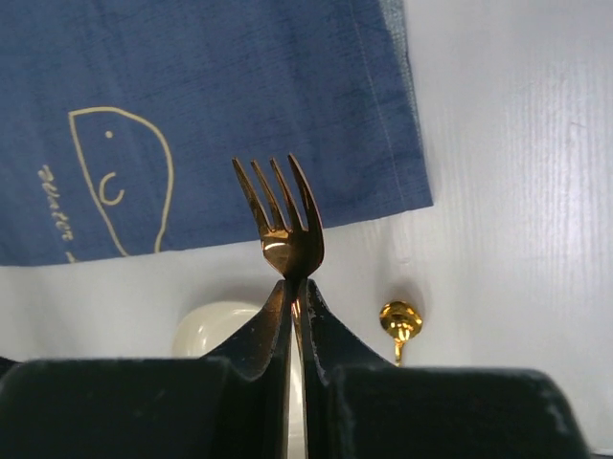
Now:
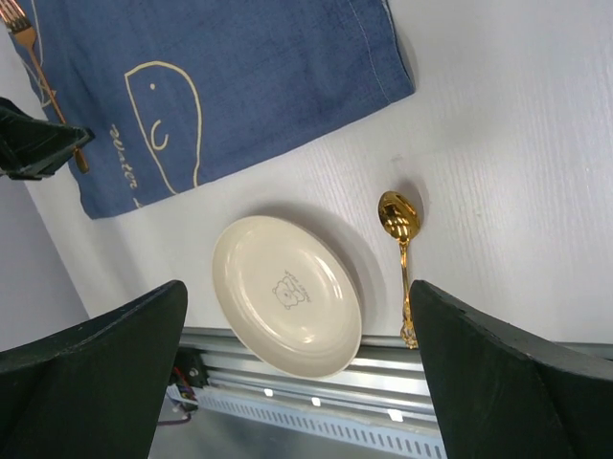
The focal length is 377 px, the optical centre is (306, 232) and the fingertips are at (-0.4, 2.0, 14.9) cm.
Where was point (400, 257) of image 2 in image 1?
[395, 353]
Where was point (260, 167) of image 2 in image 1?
[243, 246]
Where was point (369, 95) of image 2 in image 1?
[388, 202]
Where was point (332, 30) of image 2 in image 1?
[354, 128]
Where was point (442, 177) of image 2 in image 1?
[449, 286]
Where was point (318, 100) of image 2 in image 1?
[325, 193]
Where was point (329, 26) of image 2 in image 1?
[351, 124]
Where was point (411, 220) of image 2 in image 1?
[415, 326]
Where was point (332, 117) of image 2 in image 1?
[341, 213]
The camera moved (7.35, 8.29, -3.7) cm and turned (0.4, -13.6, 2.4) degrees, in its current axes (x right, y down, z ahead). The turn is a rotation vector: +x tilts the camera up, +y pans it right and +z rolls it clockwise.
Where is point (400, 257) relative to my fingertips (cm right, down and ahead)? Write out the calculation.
Same point in image 1: (395, 353)
Lens distortion: small
With the camera's turn undone = (395, 353) rotated by (-0.4, 13.6, -2.4) degrees = (503, 361)
Shift in y = 361 − 257 = 104 px
Pixels from centre = 361 − 232 = 129 px
Depth = (focal length × move down − pixels from centre × move ahead) / shift = (377 × 8.29 − 129 × (-3.7)) / 104 = (3125.33 − (-477.3)) / 104 = 3602.63 / 104 = 34.6 cm
Right of the camera = (x − centre x) × depth / focal length = (400 − 306) × 34.6 / 377 = 8.6 cm
Down from the camera = (y − centre y) × depth / focal length = (257 − 232) × 34.6 / 377 = 2.3 cm
Offset = (right, down, depth) − fingertips = (8.6, 2.3, 34.6) − (-0.4, 2.0, 14.9) = (9.0, 0.3, 19.7) cm
Would the fingertips close on that exact spot? no
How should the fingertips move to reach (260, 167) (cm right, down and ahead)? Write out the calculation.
Same point in image 1: (243, 246)
Lens distortion: small
With the camera's turn undone = (243, 246) rotated by (-0.4, 13.6, -2.4) degrees = (334, 249)
Shift in y = 249 − 167 = 82 px
Pixels from centre = 249 − 232 = 17 px
Depth = (focal length × move down − pixels from centre × move ahead) / shift = (377 × 8.29 − 17 × (-3.7)) / 82 = (3125.33 − (-62.9)) / 82 = 3188.23 / 82 = 38.9 cm
Right of the camera = (x − centre x) × depth / focal length = (260 − 306) × 38.9 / 377 = -4.7 cm
Down from the camera = (y − centre y) × depth / focal length = (167 − 232) × 38.9 / 377 = -6.7 cm
Offset = (right, down, depth) − fingertips = (-4.7, -6.7, 38.9) − (-0.4, 2.0, 14.9) = (-4.3, -8.7, 24.0) cm
Would the fingertips close on that exact spot? no
